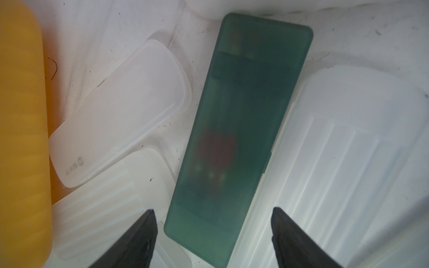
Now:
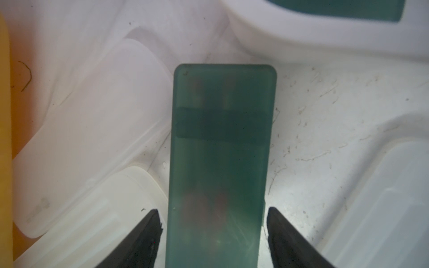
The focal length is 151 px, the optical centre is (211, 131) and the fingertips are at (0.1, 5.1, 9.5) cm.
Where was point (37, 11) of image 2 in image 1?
[57, 19]
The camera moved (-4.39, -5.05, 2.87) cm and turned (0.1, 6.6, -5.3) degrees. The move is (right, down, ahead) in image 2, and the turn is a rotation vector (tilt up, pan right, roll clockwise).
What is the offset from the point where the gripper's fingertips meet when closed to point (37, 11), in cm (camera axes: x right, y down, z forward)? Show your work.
Match in image 1: (57, 19)
Lens distortion: small
With the camera's turn undone = (57, 19) rotated by (-0.1, -6.6, 5.3) degrees = (30, -12)
Shift in y = -12 - 11 = -23 px
Pixels from centre = -12 - 131 = -143 px
Depth = (focal length × move down - pixels from centre × move ahead) / shift = (151 × (-5.05) - (-143) × 2.87) / (-23) = (-762.55 - (-410.41)) / (-23) = -352.14 / (-23) = 15.3 cm
Right of the camera ≈ -17.9 cm
Down from the camera ≈ -11.4 cm
From the fingertips = (right, down, depth) - fingertips = (-17.9, -11.4, 15.3) - (0.1, 5.1, 9.5) = (-18.0, -16.5, 5.8) cm
Is that point where the fingertips would close? no
